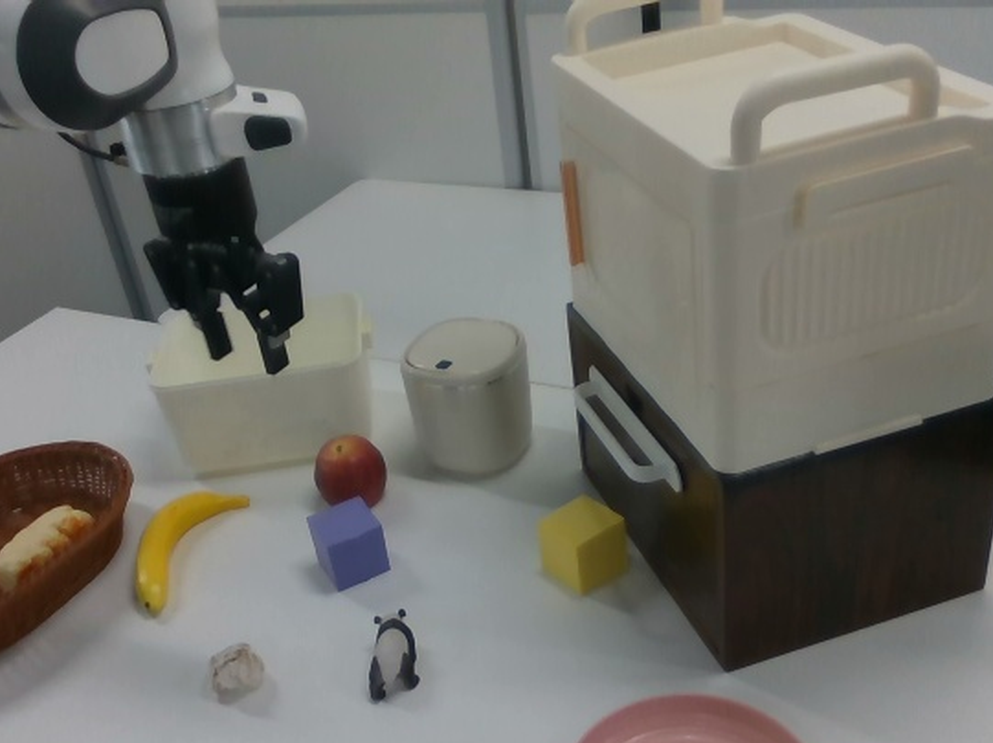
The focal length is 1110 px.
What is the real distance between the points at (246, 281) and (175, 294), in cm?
8.5
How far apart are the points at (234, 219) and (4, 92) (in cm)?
18.7
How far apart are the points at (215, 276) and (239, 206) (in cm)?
6.0
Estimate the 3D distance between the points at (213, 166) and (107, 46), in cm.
13.6
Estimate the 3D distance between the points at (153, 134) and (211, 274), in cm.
12.8
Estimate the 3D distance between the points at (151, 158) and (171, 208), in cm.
4.1
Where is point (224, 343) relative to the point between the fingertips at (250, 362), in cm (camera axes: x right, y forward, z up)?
-2.4, 1.4, 1.6
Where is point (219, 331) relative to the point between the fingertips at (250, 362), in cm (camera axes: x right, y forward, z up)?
-2.7, 0.5, 2.6
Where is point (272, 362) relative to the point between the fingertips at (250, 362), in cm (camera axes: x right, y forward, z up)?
2.4, -3.1, -0.2
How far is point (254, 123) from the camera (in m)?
0.78
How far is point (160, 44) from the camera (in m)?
0.71
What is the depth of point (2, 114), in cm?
69.5
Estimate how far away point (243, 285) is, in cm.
85.3
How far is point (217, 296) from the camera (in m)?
0.91
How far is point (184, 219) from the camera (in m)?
0.81
